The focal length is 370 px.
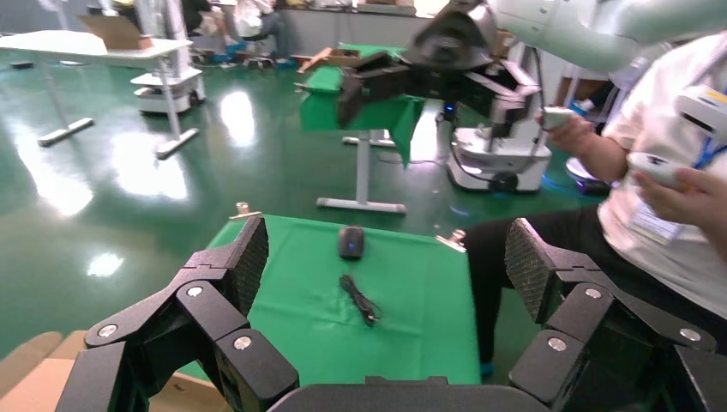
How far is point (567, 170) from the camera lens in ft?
7.866

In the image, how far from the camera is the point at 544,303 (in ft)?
0.404

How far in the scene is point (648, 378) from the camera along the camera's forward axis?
9.8 cm

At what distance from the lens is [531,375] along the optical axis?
0.076 metres

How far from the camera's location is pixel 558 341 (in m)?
0.085

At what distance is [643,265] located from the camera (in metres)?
0.594

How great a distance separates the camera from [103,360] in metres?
0.082

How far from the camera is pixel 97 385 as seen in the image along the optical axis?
7.6cm

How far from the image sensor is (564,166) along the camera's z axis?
8.003ft

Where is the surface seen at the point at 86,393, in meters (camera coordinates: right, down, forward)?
(-0.054, 0.037, 0.075)
